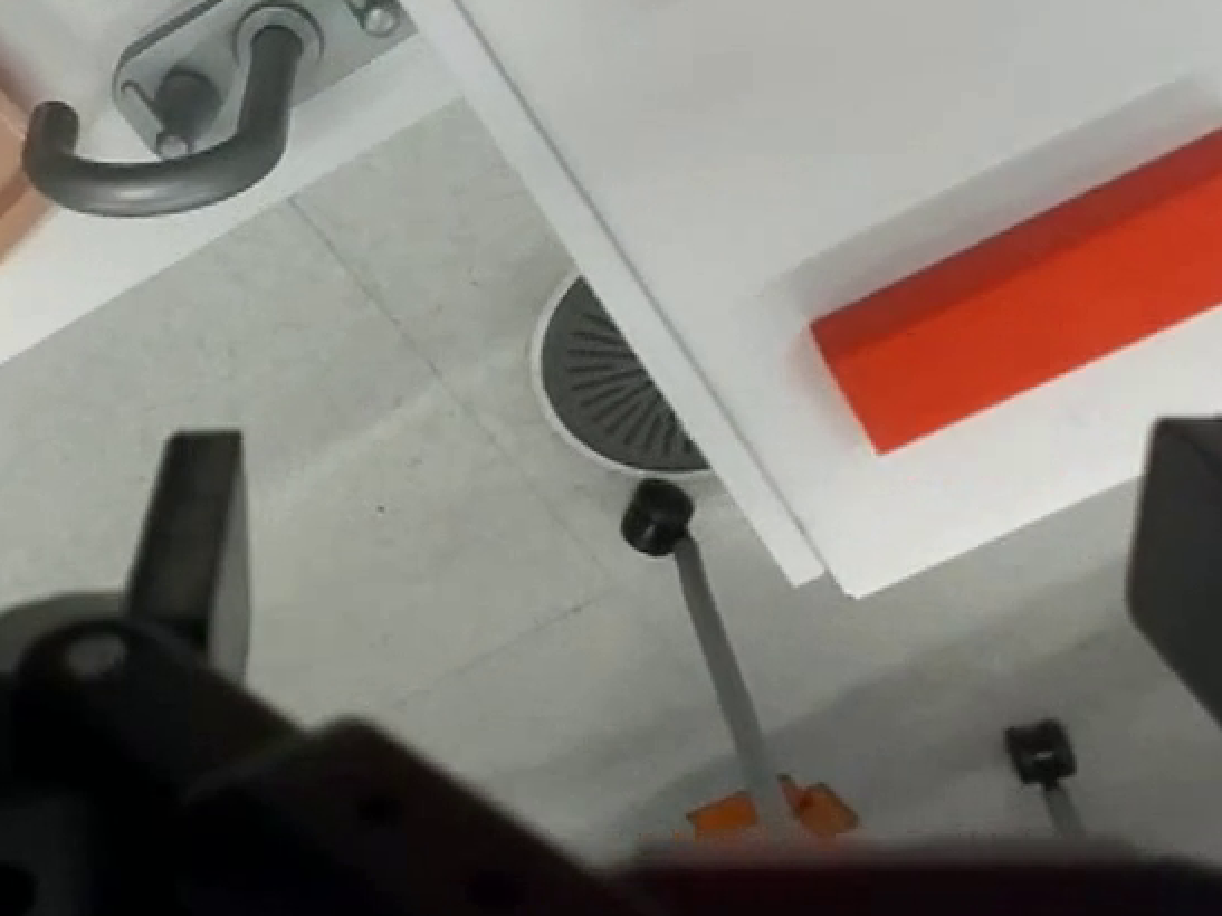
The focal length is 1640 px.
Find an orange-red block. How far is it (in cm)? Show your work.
Pixel: (1176, 233)
Opposite edges: (1030, 217), (1096, 359)
Size in the image = √((1096 − 1030)² + (359 − 217)²) = 157 px
Real size ≈ 3.1 cm
Depth = focal length × real size / size in the image = 1640 × 3.1 / 157 = 32.4 cm
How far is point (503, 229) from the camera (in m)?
1.246
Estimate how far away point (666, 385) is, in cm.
34.8
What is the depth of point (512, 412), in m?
1.336
